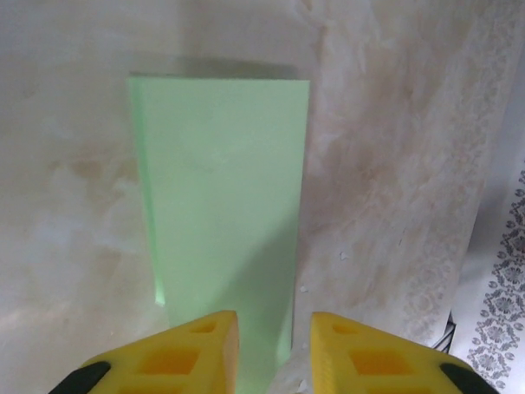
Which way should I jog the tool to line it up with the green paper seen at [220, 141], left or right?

Should be left.

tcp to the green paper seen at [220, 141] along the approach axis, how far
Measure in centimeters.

Roughly 8.8 cm ahead of the tips.

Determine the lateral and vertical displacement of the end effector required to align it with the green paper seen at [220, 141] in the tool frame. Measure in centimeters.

It's 2.6 cm left and 2.7 cm up in the gripper's frame.

